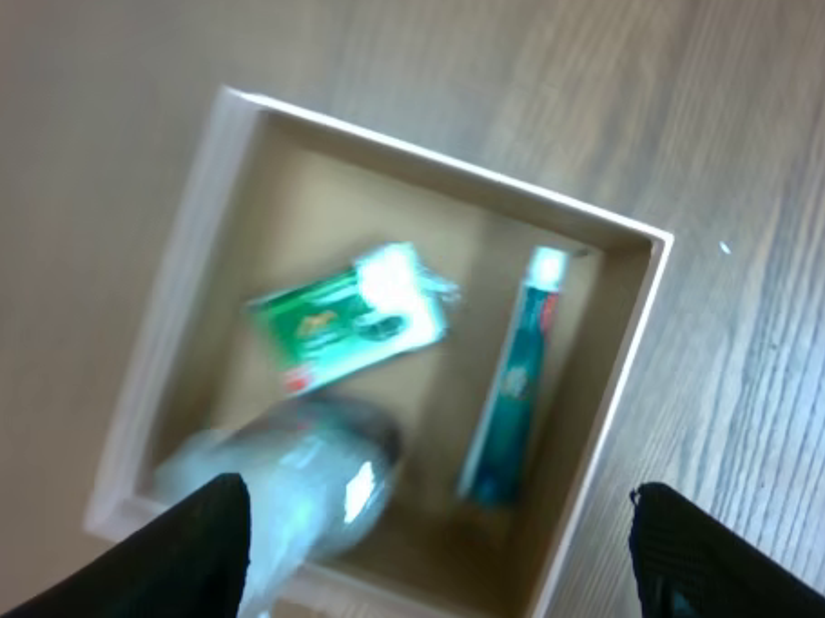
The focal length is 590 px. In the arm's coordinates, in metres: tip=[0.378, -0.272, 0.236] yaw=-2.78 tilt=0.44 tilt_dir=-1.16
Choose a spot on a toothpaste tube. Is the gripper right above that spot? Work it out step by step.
Toothpaste tube: at (497, 455)
Going straight down, the gripper lands at: (455, 343)
Error right in the image ≈ 0.024 m
Error up in the image ≈ -0.064 m
Image right, in the arm's axes = (cos(yaw), sin(yaw)) = (cos(-2.78), sin(-2.78)) = (-0.935, -0.354)
Image up, in the arm's axes = (-sin(yaw), cos(yaw)) = (0.354, -0.935)
Move = error right × image right + error up × image up = 0.024 × (-0.935, -0.354) + (-0.064) × (0.354, -0.935) = (-0.045, 0.051) m
Target = tip + move = (0.378, -0.272) + (-0.045, 0.051) = (0.333, -0.221) m
Length of the move = √((-0.045)² + 0.051²) = 0.068 m
Lined up (within 0.02 m)? 0.068 ≥ 0.02, so no
